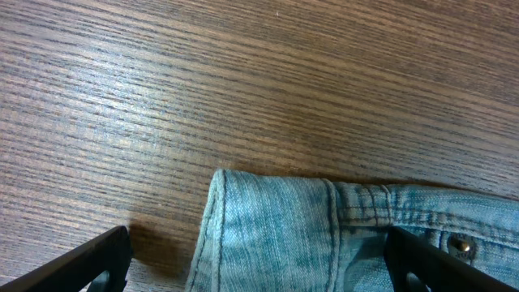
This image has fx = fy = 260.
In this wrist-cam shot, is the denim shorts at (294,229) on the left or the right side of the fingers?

Right.

